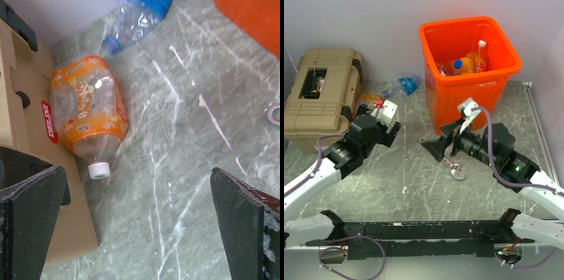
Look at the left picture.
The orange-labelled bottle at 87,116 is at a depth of 0.365 m.
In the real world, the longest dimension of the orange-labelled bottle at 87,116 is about 0.193 m.
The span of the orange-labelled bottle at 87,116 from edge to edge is 0.108 m.
